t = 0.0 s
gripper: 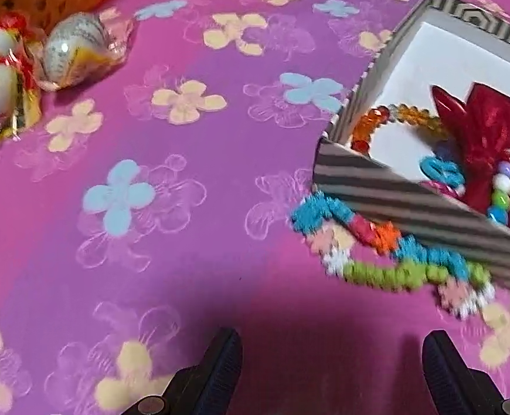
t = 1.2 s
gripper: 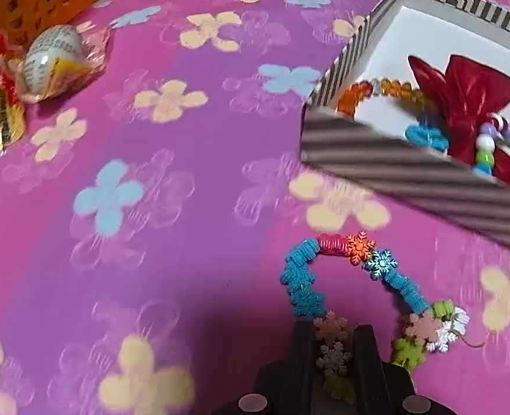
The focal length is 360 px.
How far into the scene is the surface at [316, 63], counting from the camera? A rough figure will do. about 9 in
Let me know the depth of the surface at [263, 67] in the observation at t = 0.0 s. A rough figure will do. about 9 in
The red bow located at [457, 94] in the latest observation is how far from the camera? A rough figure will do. about 6 in
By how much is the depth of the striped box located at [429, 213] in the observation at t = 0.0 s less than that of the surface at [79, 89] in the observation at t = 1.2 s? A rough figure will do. 4 in
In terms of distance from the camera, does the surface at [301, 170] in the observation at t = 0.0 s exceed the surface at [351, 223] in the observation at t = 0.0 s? yep
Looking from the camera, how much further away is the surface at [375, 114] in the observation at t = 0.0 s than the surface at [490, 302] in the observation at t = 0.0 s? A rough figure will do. about 2 in
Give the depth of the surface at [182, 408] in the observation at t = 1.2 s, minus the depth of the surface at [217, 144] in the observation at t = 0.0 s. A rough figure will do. -3 in
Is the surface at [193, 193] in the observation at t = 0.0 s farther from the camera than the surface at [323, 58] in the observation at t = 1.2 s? nope
